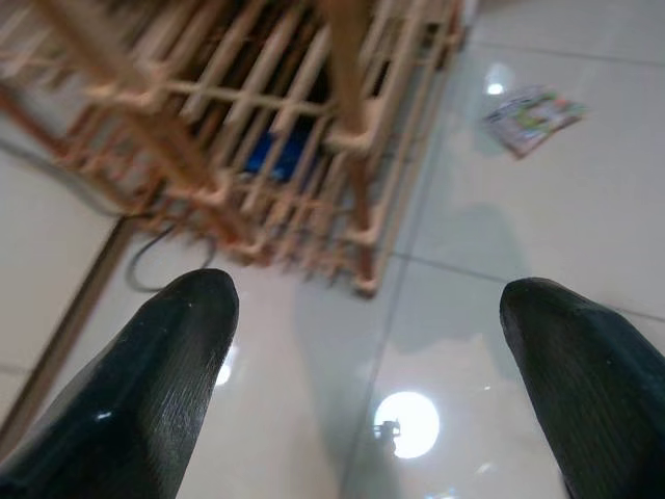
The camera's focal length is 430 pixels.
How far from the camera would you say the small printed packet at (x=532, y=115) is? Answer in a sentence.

The small printed packet at (x=532, y=115) sits about 33.9 inches away.

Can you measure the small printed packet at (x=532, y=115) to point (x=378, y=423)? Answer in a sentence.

I get 26.5 inches.

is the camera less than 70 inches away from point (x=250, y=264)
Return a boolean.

True

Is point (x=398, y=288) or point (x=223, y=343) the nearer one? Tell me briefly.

Point (x=223, y=343).

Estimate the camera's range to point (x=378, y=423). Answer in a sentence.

It's about 26.9 inches away.

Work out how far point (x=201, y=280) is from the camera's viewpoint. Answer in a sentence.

I'd estimate 3.5 inches.

